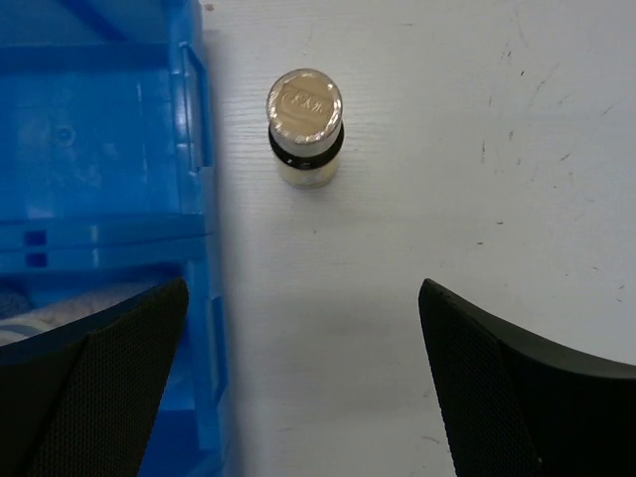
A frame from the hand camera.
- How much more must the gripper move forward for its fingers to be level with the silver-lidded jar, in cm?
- 4.8 centimetres
